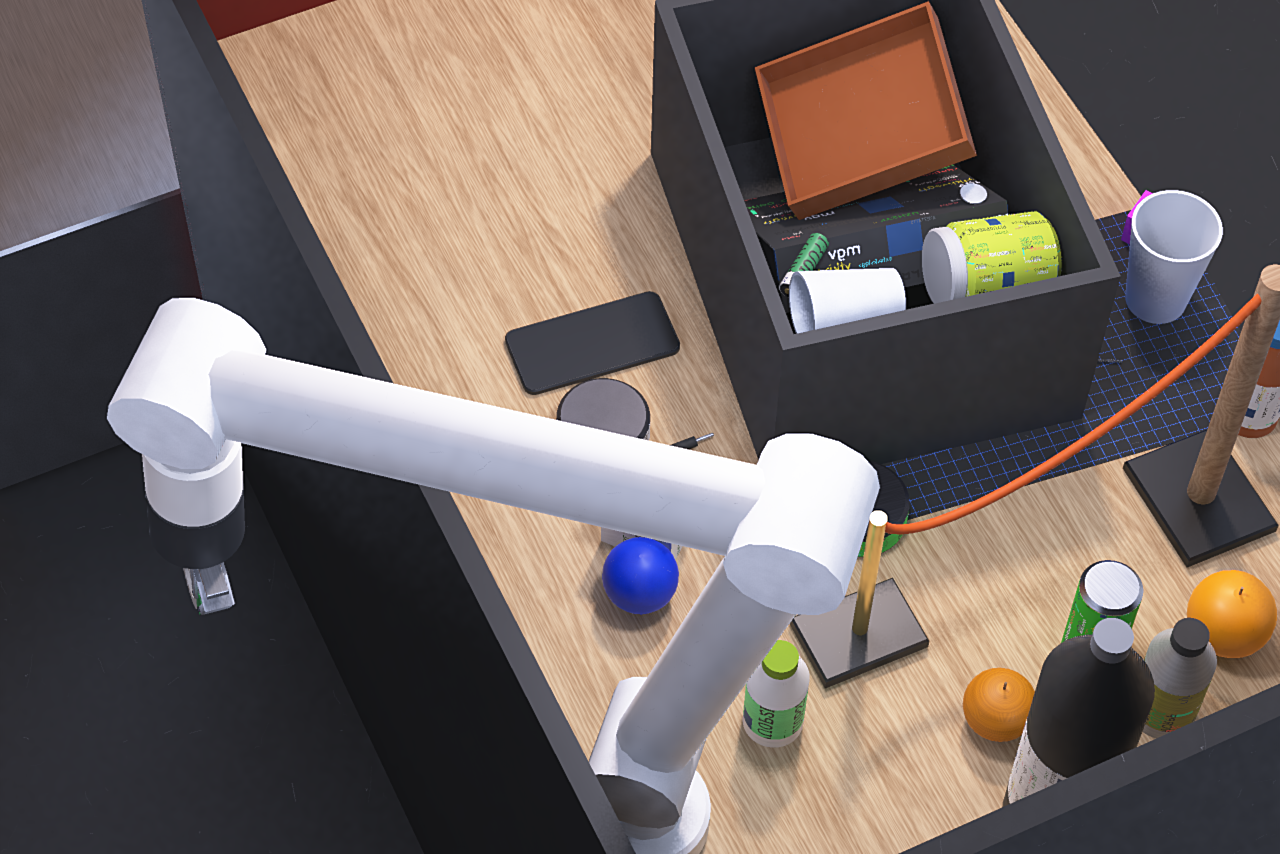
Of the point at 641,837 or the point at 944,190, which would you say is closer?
the point at 641,837

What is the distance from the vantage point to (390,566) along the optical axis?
2.510m

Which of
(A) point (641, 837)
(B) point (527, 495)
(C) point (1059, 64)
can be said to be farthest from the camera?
(C) point (1059, 64)

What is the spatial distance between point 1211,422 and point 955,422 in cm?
23.1

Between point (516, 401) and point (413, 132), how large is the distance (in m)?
0.334

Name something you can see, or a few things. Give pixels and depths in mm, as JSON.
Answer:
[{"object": "bottle", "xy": [776, 697], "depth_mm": 2246}, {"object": "plug", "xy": [691, 442], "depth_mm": 2472}]

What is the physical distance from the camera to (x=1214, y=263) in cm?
352.5

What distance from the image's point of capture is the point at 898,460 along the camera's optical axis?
8.119ft

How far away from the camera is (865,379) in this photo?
92.32 inches

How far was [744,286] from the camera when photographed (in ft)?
7.769

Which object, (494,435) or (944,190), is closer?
(494,435)

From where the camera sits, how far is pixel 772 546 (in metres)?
1.760

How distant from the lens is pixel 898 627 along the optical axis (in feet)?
7.756

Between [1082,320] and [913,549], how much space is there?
253mm

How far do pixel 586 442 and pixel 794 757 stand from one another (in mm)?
578

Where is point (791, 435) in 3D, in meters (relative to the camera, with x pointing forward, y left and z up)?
(1.811, -0.101, -0.006)

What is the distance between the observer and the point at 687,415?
249.9 cm

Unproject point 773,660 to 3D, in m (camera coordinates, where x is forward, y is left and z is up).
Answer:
(2.232, -0.109, -0.191)
